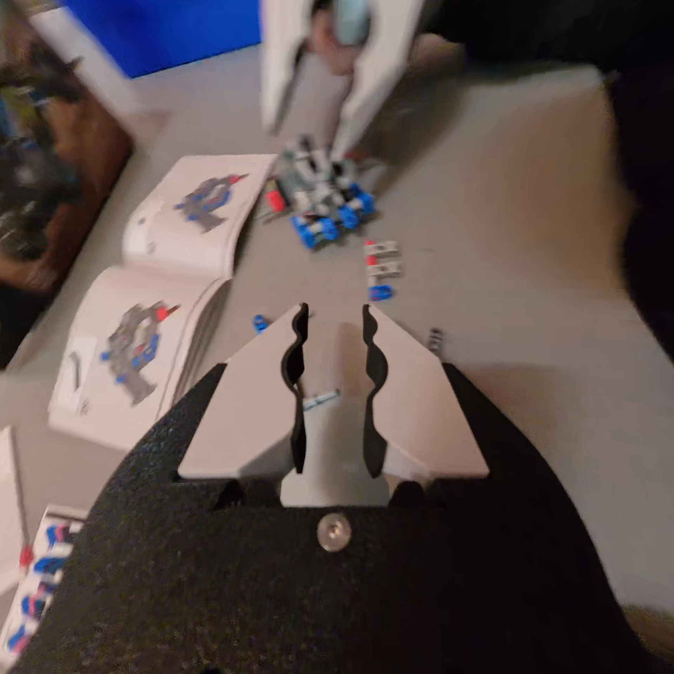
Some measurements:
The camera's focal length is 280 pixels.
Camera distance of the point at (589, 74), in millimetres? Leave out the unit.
228

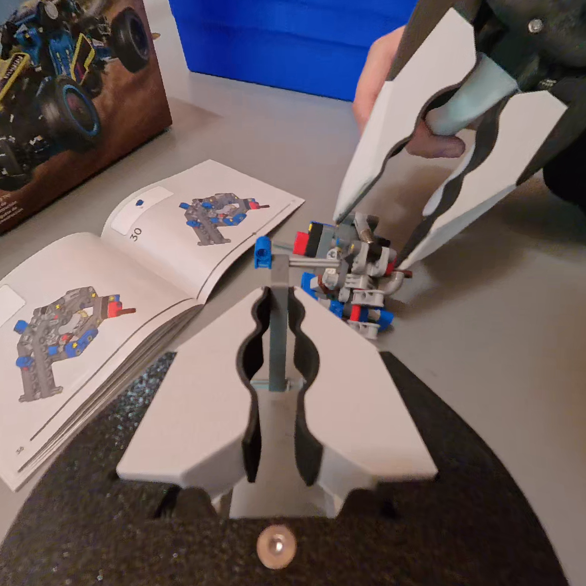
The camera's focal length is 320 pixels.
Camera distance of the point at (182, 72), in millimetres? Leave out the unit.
418

